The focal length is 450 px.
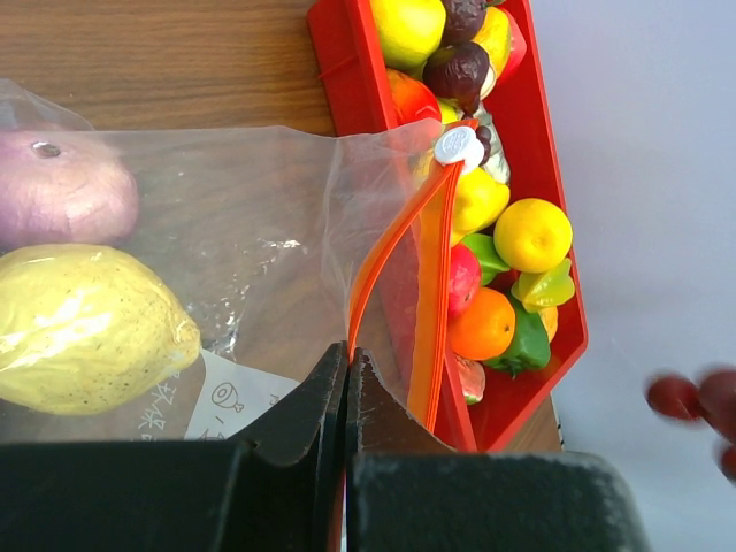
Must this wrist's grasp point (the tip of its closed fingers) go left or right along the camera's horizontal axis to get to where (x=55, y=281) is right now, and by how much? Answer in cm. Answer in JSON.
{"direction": "left", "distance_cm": 12.5}

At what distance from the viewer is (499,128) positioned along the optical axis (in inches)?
21.90

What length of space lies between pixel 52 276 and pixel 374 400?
0.17m

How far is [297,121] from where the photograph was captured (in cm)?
36.8

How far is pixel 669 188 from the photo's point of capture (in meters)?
0.54

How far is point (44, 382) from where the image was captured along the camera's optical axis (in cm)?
18.0

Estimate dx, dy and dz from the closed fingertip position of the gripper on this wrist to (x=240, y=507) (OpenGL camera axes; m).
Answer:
(-0.003, 0.006, 0.113)

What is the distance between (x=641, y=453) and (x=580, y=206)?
1.288 ft

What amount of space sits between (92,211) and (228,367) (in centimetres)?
13.6

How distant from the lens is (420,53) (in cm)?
34.9

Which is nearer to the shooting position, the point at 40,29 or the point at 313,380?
the point at 313,380

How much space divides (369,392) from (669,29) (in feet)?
1.94

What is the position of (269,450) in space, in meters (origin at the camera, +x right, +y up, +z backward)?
(-0.016, -0.026, -0.068)

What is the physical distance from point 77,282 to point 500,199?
1.298 ft

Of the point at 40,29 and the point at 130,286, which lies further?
the point at 40,29

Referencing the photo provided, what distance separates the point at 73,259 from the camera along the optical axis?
19.5 centimetres

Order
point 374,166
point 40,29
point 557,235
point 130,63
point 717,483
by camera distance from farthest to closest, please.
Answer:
point 717,483
point 557,235
point 374,166
point 130,63
point 40,29

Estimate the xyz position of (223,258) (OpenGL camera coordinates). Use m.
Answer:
(-0.109, 0.016, -0.322)

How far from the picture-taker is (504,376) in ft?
1.69

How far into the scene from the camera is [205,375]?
30.5cm

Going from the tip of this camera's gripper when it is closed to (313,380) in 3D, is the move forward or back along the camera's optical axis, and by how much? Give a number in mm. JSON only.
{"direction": "back", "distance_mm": 39}

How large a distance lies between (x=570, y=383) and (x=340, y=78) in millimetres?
591

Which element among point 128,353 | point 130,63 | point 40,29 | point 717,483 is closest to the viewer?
point 128,353

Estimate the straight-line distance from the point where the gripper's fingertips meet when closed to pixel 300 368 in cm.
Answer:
22.0

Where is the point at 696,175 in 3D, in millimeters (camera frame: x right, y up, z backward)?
(375, 122, -517)

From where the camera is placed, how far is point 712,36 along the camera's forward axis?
46.9cm

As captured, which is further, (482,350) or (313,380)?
(482,350)
